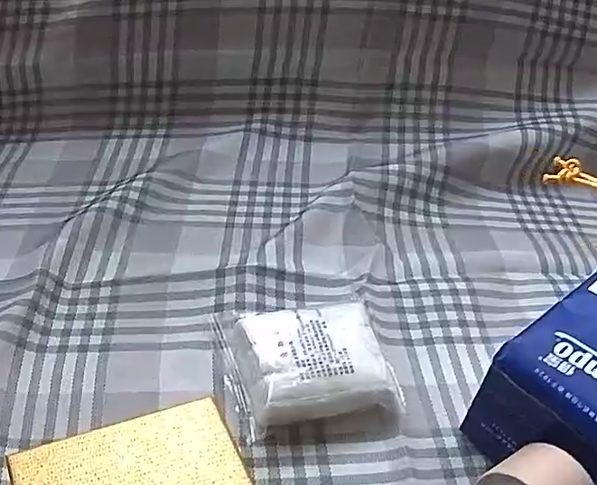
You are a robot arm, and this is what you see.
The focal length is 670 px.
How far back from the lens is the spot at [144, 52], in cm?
45.1 cm.
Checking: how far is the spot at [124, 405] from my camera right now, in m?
0.291 m.
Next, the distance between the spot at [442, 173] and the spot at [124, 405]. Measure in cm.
24.9 cm.
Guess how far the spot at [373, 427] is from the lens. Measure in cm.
29.2 cm.
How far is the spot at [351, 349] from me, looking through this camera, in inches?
11.6 in.
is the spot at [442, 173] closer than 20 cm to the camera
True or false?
False.
